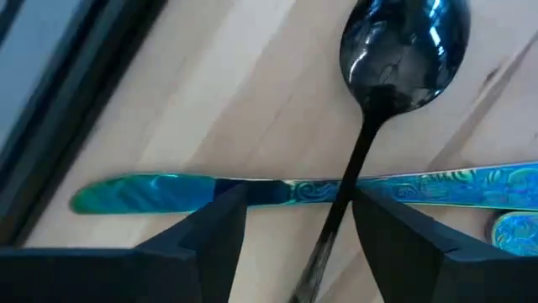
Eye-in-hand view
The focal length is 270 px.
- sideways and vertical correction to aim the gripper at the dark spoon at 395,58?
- 3.9 cm to the right, 5.4 cm up.
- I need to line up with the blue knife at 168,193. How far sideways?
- 6.1 cm to the left.
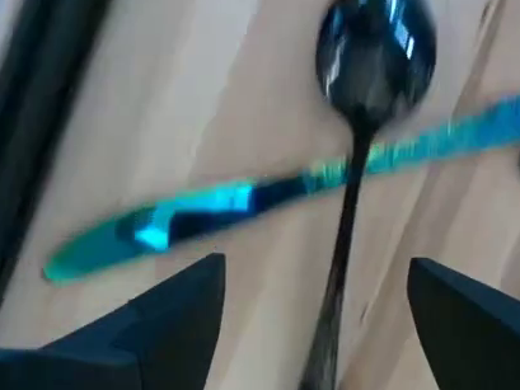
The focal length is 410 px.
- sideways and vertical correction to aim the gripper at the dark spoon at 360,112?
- 2.1 cm to the right, 3.5 cm up.
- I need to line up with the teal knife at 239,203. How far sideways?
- 2.7 cm to the left.
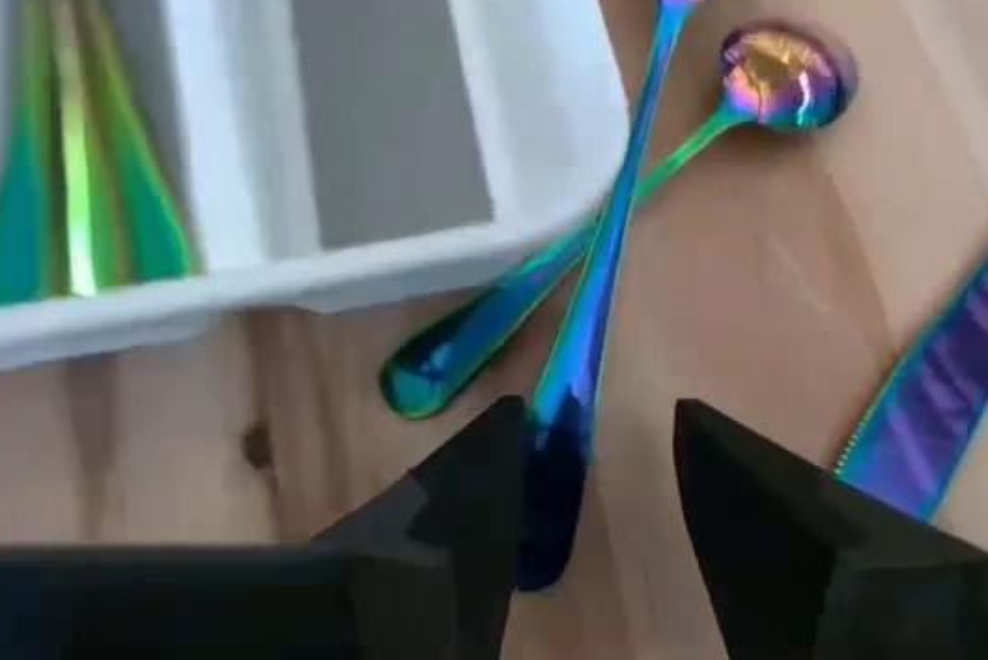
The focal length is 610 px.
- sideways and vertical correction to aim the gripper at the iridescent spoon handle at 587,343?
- 0.3 cm to the left, 1.1 cm up.
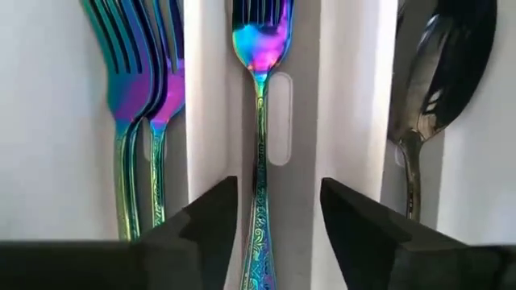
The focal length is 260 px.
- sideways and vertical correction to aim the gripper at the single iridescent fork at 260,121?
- 1.0 cm to the left, 2.6 cm up.
